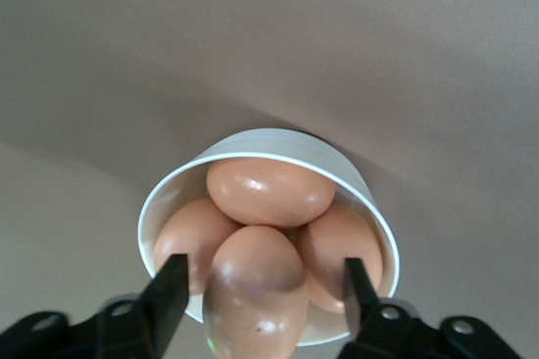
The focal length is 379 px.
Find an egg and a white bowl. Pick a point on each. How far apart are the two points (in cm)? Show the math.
Egg: at (256, 300), depth ≈ 13.8 cm
White bowl: at (362, 193), depth ≈ 15.0 cm
Offset in the image plane ≈ 5.5 cm
Depth offset = 15.0 - 13.8 = 1.2 cm
Straight-line distance = √(offset in the image plane² + depth offset²) = √(5.5² + 1.2²) = 5.6 cm
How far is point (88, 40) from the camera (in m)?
0.177
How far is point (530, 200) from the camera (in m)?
0.186
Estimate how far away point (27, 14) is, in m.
0.175
